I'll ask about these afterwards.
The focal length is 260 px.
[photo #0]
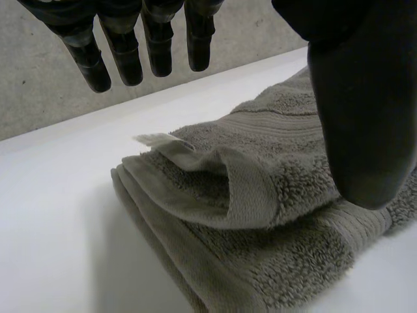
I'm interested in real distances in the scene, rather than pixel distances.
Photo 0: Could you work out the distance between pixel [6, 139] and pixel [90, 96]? I'd say 19cm.
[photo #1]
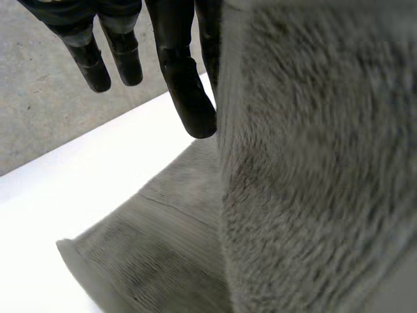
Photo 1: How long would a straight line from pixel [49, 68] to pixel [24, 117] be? Best guess: 12cm.
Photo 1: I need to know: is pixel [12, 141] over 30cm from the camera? yep
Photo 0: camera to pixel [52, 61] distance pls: 54cm from the camera.
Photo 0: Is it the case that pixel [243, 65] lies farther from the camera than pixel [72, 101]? yep
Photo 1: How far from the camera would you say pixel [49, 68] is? Around 53cm.
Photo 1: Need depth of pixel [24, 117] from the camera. 53cm or so.
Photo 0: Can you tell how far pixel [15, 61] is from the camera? 51cm.
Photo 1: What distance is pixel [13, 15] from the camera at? It's 48cm away.
